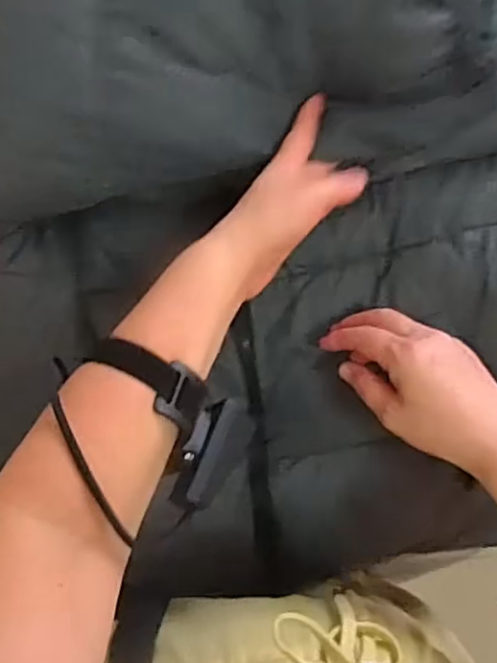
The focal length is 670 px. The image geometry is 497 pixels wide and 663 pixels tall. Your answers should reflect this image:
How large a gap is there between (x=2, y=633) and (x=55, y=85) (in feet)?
1.265

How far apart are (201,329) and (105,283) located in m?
0.199

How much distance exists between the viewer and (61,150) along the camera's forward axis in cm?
48.7

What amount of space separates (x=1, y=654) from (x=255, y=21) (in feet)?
1.401

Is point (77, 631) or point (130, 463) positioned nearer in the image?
point (77, 631)

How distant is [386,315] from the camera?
488 mm

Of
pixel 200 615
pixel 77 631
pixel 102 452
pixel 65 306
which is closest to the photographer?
pixel 77 631

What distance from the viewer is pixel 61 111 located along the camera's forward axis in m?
0.485

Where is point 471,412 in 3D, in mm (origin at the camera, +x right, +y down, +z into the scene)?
(137, 52, 434)

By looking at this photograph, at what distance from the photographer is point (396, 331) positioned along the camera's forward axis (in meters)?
0.477

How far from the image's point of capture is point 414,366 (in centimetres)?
44.7

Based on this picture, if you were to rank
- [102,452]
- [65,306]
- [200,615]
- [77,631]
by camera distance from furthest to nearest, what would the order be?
1. [65,306]
2. [200,615]
3. [102,452]
4. [77,631]

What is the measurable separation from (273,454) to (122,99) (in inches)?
12.17

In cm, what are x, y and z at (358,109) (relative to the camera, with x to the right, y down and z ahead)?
(7.5, -15.7, 50.0)

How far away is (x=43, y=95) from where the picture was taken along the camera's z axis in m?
0.491

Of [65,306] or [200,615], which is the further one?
[65,306]

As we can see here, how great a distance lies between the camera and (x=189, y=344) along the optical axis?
38.5 centimetres

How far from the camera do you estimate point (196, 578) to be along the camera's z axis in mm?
587

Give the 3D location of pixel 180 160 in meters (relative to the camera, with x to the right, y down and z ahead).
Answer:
(-0.052, -0.123, 0.492)

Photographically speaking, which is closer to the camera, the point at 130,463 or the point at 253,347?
the point at 130,463

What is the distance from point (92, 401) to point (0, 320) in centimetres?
22.8

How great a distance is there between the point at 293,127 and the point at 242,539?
0.351m

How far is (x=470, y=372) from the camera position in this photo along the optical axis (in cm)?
45.3
